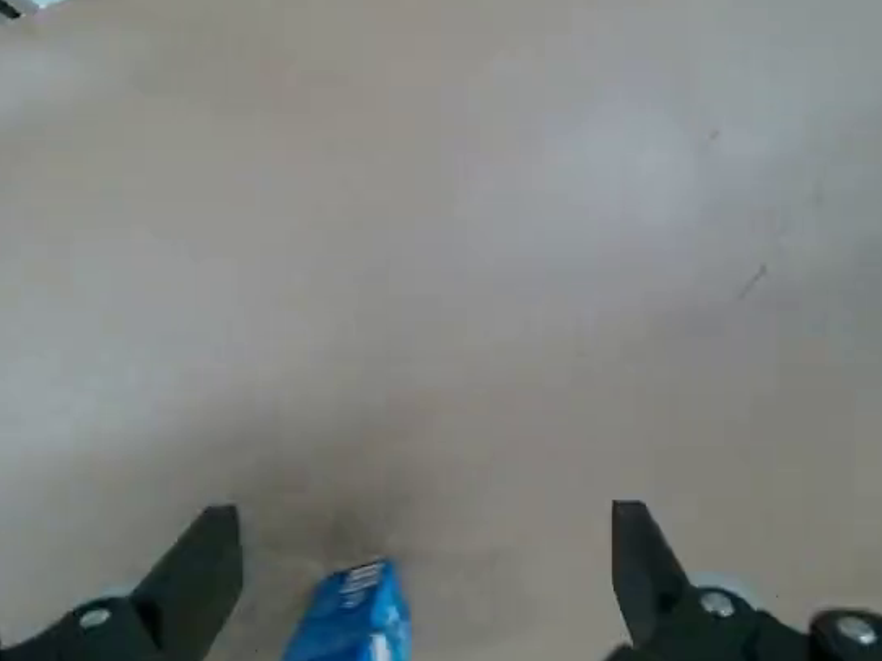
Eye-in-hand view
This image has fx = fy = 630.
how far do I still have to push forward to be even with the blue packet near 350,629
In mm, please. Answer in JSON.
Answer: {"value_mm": 203}
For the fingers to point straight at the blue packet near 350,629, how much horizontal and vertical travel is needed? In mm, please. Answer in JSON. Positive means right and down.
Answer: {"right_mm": -62, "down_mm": 176}
